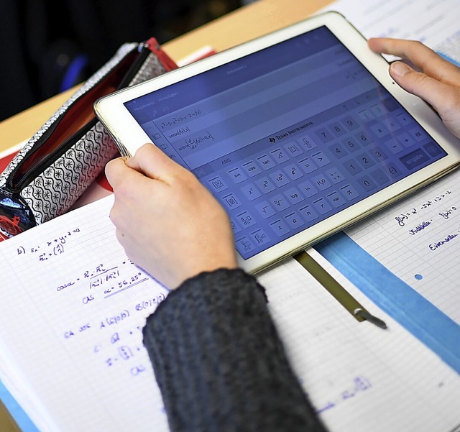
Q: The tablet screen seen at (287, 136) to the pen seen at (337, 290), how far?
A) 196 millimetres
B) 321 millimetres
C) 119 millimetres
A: C
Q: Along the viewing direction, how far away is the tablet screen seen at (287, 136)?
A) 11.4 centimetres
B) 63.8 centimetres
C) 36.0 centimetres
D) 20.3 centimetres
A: B
